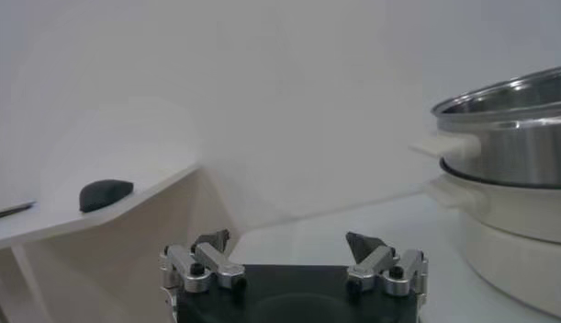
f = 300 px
1. In the actual world, point (108, 136) is how far from point (112, 151) (cm)?
3.8
2. What is the range offset of point (20, 263) behind point (224, 194) (cm)?
11.6
3. What margin of depth does point (108, 136) have over point (520, 153) (cm)?
49.3
4. In this picture, how far from the camera is point (193, 38) (cm)?
68.3
5. How far from point (469, 270) is point (520, 153) (cm)?
18.9
6. Determine whether point (469, 270) is positioned farther from the camera than point (112, 151).
no
7. Judging from the image, how far is point (20, 263) from point (224, 194) (cm)?
68.1
